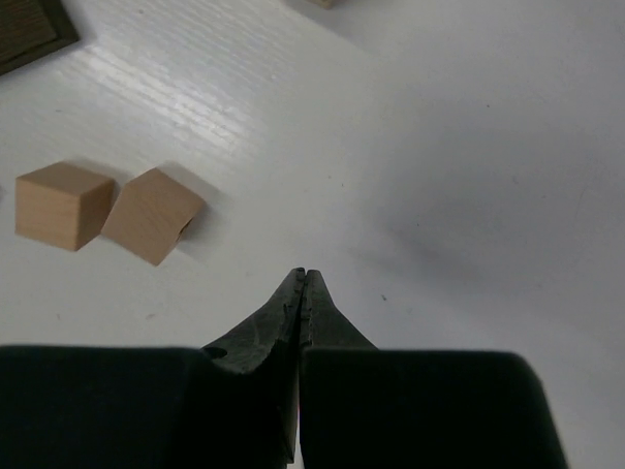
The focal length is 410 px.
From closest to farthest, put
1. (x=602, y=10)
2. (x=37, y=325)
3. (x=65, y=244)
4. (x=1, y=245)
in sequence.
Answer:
(x=602, y=10) < (x=65, y=244) < (x=1, y=245) < (x=37, y=325)

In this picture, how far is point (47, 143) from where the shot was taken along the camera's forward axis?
204mm

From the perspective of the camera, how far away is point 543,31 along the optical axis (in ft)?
0.549

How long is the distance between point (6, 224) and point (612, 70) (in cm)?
31.0

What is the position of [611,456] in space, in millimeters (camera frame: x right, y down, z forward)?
(192, 143, 257)

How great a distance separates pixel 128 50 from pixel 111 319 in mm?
153

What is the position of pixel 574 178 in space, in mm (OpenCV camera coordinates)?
(126, -27, 190)

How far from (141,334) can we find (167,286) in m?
0.041

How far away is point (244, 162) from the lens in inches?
7.88

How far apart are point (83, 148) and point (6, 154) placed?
4.2cm

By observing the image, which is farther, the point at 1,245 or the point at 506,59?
the point at 1,245

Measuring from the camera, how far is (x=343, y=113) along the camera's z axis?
18.7cm

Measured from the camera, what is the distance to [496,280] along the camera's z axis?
8.44 inches

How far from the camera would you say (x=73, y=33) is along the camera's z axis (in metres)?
0.179

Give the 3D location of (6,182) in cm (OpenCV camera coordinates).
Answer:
(-16.1, -2.7, 21.4)

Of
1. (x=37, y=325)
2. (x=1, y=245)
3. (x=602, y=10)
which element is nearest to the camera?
(x=602, y=10)

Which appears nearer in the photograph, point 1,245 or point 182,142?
point 182,142

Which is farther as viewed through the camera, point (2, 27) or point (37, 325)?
point (37, 325)

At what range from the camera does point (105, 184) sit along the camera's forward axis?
203 millimetres

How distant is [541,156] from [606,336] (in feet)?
0.379

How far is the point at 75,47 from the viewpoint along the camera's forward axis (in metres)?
0.184

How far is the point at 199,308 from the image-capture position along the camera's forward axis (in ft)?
0.775

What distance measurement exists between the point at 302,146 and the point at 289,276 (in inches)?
3.09
